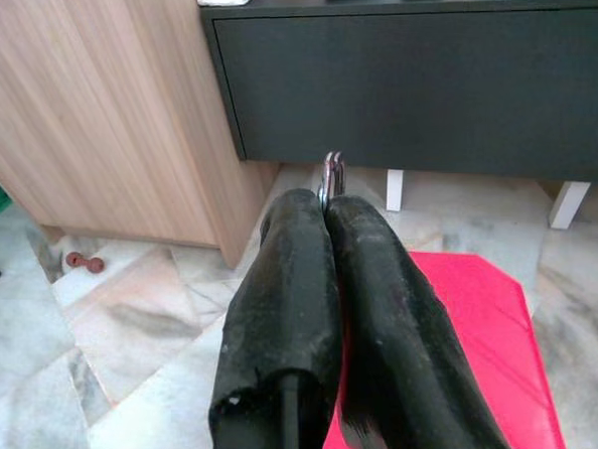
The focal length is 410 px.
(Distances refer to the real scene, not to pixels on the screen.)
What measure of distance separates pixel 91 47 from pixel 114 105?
0.351 feet

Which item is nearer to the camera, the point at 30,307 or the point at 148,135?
the point at 148,135

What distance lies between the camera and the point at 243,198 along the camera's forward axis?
1.026 meters

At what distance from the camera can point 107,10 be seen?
0.594m

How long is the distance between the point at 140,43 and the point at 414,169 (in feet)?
1.923

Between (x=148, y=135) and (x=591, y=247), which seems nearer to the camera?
(x=148, y=135)

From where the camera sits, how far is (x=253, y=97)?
84.8 cm

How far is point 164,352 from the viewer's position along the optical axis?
89.2 cm

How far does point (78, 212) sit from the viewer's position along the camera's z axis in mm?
1017

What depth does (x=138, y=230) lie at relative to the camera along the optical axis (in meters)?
1.006

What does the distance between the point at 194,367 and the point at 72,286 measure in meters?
0.438

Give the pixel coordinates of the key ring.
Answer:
(329, 176)

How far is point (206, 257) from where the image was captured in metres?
1.068

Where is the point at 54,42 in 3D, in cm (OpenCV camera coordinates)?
(-40.4, -30.1, 66.1)

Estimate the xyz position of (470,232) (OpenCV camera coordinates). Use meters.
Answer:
(0.439, 0.020, 1.031)

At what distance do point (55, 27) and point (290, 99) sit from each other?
423 mm

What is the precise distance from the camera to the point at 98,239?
1.165 meters

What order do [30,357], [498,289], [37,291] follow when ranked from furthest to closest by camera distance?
[37,291] → [30,357] → [498,289]
